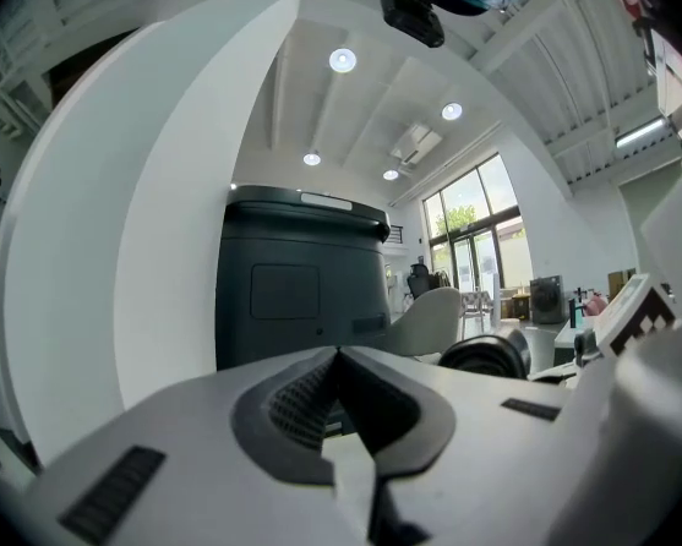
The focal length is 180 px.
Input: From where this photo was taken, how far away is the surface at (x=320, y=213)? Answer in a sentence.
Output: I'd estimate 446 mm.
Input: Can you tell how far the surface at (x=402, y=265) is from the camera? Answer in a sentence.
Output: It's about 6498 mm away.
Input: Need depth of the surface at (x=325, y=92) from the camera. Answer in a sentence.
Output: I'd say 3264 mm.
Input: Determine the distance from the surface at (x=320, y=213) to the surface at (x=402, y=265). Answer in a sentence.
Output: They're about 6462 mm apart.
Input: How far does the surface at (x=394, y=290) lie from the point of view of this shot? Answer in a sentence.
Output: It's 5939 mm away.
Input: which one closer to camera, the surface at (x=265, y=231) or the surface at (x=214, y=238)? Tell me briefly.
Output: The surface at (x=214, y=238).
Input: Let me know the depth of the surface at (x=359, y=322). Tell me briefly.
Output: Approximately 468 mm.
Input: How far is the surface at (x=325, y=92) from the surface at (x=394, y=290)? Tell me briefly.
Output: Somewhere around 5995 mm.
